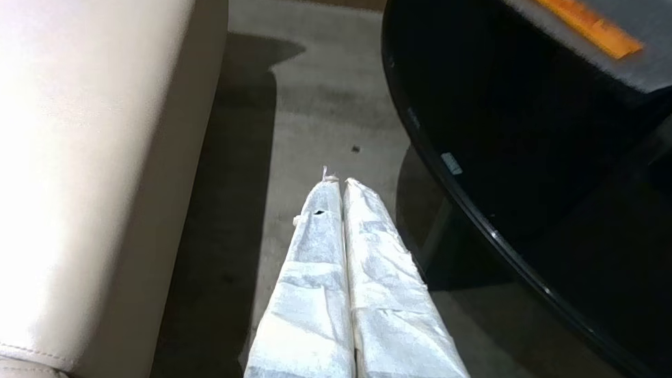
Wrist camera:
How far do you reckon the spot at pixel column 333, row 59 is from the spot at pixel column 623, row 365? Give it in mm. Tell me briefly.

Roughly 1057 millimetres.

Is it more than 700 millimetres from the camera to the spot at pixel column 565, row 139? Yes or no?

no

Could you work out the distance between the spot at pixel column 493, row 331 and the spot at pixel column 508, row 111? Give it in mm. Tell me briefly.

Somewhere around 470 millimetres.

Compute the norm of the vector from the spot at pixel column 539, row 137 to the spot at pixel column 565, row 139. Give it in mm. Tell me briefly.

Estimated: 29 millimetres.

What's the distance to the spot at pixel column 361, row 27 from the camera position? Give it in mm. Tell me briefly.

The depth is 1368 millimetres.

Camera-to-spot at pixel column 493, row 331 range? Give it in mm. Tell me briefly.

Roughly 815 millimetres.

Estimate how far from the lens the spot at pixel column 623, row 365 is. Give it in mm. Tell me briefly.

It's roughly 343 millimetres from the lens.

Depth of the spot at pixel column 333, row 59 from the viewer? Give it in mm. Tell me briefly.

Depth: 1253 millimetres.

